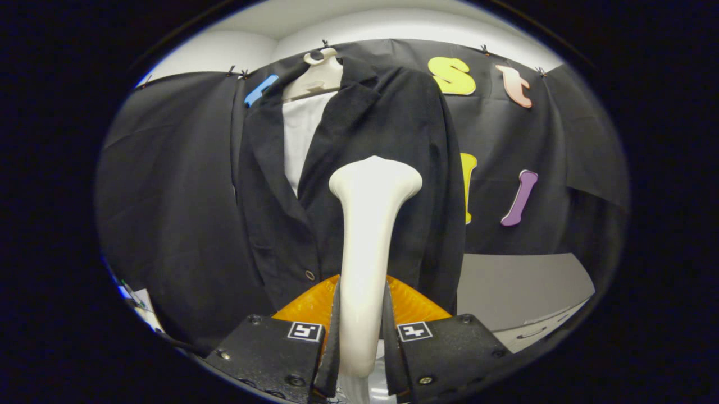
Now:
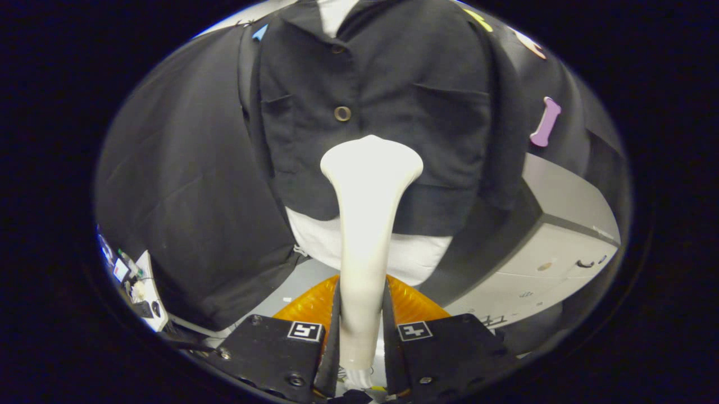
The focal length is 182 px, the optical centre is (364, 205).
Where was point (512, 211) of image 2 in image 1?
hidden
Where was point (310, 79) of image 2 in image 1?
[281, 237]
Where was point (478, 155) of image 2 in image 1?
hidden
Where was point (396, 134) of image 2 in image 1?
hidden
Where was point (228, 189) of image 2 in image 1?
[220, 263]
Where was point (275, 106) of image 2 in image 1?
[258, 246]
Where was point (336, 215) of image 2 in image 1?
hidden
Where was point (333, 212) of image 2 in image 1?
hidden
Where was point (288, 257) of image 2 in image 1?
hidden
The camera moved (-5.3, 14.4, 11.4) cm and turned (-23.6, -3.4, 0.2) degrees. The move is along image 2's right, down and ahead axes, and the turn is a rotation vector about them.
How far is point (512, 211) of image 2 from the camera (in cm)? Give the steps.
Same point in image 1: hidden, so can't triangulate
Estimated depth ≈ 22.2 cm
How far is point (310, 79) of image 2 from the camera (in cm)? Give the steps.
Same point in image 1: (281, 237)
Lens distortion: too large to triangulate
Estimated depth ≈ 18.3 cm
